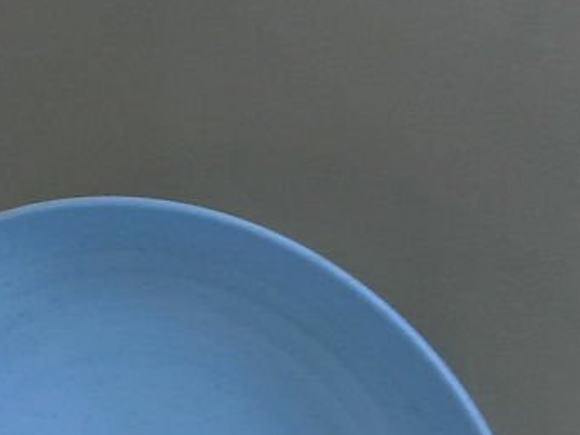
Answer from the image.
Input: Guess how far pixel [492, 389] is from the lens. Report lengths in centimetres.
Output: 22.8 centimetres
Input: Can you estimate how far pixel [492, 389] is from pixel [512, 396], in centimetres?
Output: 0.6 centimetres
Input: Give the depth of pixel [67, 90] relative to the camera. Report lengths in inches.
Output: 9.5 inches
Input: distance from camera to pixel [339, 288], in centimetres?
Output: 20.9 centimetres
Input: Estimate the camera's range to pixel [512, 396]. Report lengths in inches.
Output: 9.0 inches
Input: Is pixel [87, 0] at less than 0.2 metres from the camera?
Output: nope
